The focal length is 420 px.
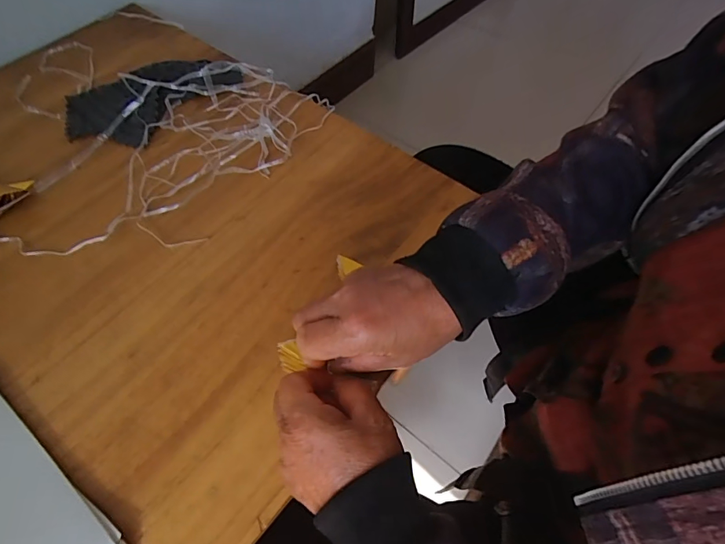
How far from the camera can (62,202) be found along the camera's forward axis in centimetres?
41.4

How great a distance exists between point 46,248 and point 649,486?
1.597 ft

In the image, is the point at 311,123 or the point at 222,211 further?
the point at 311,123

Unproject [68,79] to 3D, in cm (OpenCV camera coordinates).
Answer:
(-37.6, -24.7, 50.1)

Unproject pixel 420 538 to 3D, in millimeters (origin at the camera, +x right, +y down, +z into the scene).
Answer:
(28, 135, 217)

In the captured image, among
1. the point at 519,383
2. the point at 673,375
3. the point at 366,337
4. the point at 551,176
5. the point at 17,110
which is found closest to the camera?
the point at 673,375

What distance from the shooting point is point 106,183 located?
426mm

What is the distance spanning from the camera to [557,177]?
0.29 meters

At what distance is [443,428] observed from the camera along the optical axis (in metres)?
0.75

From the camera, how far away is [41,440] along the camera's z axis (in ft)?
0.98

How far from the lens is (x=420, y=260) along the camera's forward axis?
0.29 metres

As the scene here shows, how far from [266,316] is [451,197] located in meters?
0.22

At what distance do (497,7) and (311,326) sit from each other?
174.9cm

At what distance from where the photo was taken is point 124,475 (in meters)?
0.29

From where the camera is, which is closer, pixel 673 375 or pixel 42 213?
pixel 673 375

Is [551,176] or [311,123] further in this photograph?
[311,123]

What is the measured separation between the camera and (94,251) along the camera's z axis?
38.5 centimetres

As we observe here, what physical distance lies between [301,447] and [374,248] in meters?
0.21

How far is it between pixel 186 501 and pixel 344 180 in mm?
322

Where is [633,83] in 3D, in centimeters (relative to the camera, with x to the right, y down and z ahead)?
(18.5, -13.1, 30.9)

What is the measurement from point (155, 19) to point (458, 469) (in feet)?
2.80

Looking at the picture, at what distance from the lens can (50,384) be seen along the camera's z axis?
321 mm

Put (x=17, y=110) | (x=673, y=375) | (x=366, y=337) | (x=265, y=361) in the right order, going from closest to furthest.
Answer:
1. (x=673, y=375)
2. (x=366, y=337)
3. (x=265, y=361)
4. (x=17, y=110)
